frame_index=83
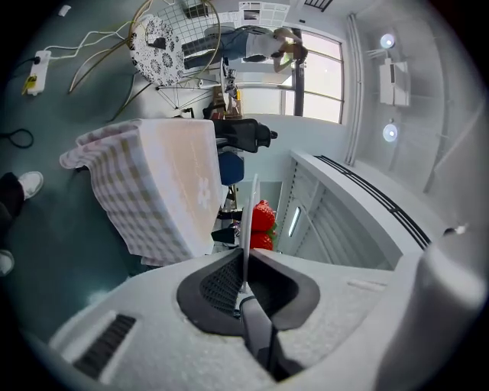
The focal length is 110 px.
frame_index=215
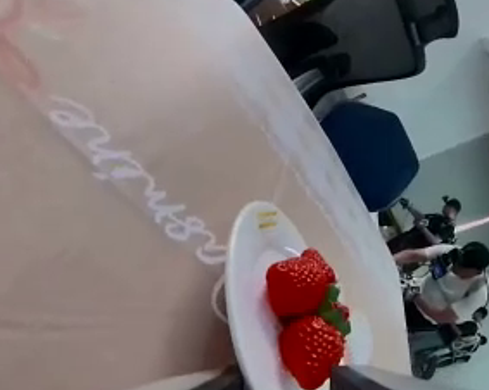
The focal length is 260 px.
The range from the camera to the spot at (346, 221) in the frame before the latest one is five feet.
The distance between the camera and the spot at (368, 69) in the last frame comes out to three feet.
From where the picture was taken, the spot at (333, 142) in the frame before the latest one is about twelve feet away.
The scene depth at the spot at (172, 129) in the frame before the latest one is one foot.
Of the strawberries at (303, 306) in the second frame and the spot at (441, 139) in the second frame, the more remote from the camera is the spot at (441, 139) in the second frame.
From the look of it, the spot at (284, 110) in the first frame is eleven feet from the camera.
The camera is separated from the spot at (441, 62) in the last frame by nine feet.
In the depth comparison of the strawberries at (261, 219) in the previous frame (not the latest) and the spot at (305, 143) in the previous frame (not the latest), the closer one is the strawberries at (261, 219) in the previous frame (not the latest).
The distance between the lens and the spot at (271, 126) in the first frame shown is eleven feet.
